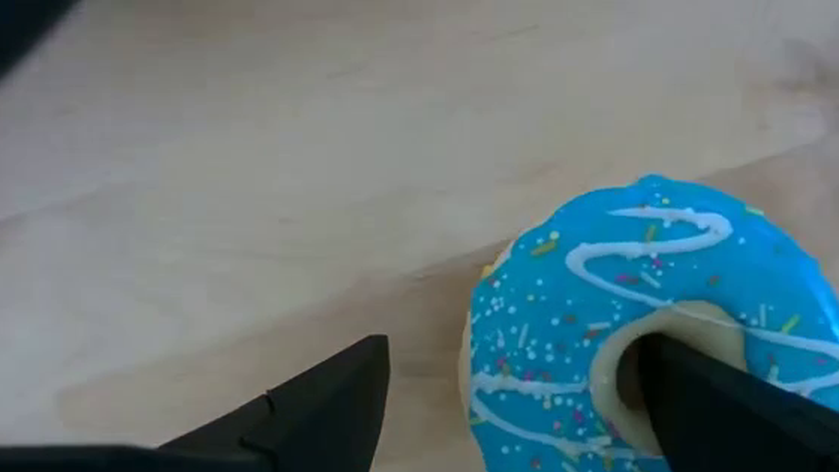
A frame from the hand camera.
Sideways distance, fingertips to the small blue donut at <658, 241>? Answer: right by 24 mm
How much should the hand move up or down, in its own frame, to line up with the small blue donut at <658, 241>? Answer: up by 31 mm
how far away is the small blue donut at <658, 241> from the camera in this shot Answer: roughly 89 mm
